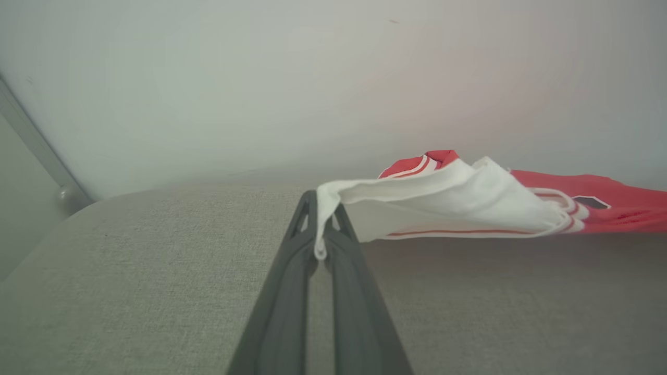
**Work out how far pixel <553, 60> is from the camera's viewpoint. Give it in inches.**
about 13.5 inches

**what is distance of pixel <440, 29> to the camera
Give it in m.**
about 0.323 metres

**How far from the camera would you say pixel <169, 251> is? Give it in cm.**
about 23.3 centimetres

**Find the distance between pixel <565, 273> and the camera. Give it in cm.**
about 23.1 centimetres

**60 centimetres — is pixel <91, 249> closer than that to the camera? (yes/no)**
yes

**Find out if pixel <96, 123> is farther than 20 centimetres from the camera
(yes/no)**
yes

